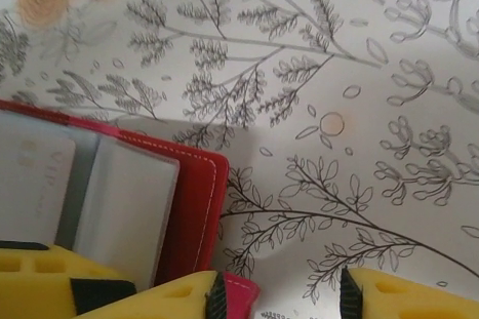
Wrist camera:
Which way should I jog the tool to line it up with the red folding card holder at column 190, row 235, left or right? Should be left.
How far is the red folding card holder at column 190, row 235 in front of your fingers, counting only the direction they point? Approximately 4.6 cm.
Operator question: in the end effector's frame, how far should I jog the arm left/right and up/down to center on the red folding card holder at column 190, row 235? The gripper should go 3.3 cm to the left and 2.2 cm down.
